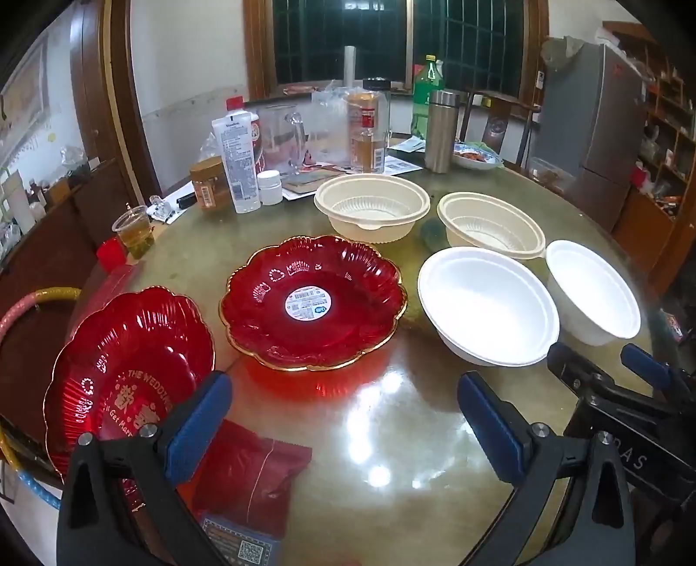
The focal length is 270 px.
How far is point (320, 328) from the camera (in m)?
0.245
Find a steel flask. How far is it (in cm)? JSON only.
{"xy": [440, 131], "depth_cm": 46.3}
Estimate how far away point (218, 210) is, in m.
0.394
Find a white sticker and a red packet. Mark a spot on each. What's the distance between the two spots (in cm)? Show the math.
White sticker: pixel (314, 303), depth: about 26.3 cm
Red packet: pixel (250, 475), depth: about 15.7 cm
Difference in the image plane: about 13.2 cm
Depth difference = 26.3 - 15.7 = 10.6 cm
Straight-line distance = sqrt(difference in the image plane^2 + depth difference^2) = sqrt(13.2^2 + 10.6^2) = 16.9 cm
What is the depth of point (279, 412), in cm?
21.6
